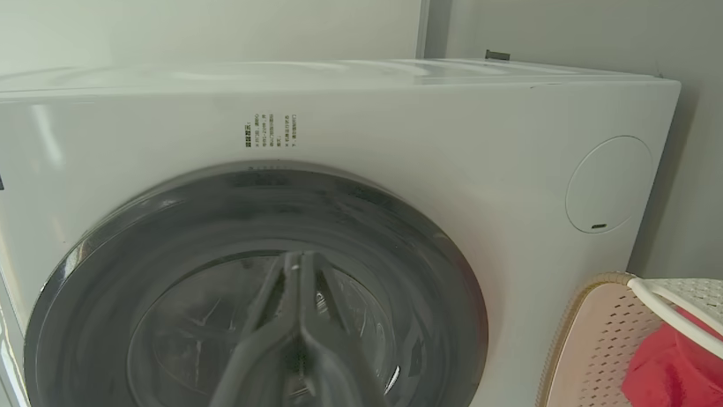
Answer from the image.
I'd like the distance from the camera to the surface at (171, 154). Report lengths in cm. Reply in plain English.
From the look of it, the surface at (171, 154) is 38.2 centimetres from the camera.
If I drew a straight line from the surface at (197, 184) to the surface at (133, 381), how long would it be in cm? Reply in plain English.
The surface at (197, 184) and the surface at (133, 381) are 24.9 centimetres apart.
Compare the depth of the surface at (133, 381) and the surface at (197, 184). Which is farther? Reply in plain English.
Of the surface at (133, 381) and the surface at (197, 184), the one sitting further away is the surface at (133, 381).
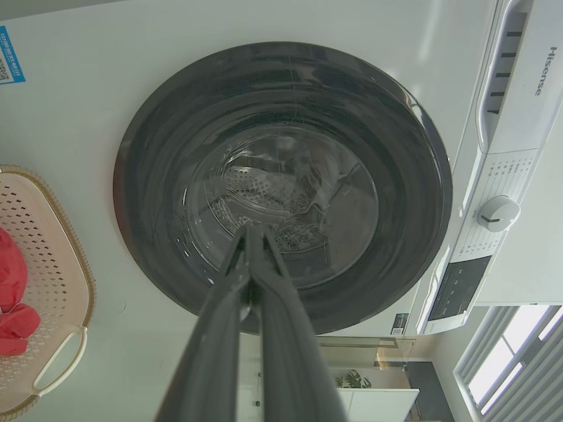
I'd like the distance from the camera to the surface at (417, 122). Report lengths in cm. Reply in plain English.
From the look of it, the surface at (417, 122) is 37.5 centimetres from the camera.
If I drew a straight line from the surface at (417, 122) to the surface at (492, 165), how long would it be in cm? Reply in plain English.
The surface at (417, 122) and the surface at (492, 165) are 16.3 centimetres apart.
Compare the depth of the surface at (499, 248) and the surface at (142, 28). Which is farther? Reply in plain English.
Of the surface at (499, 248) and the surface at (142, 28), the one sitting further away is the surface at (499, 248).
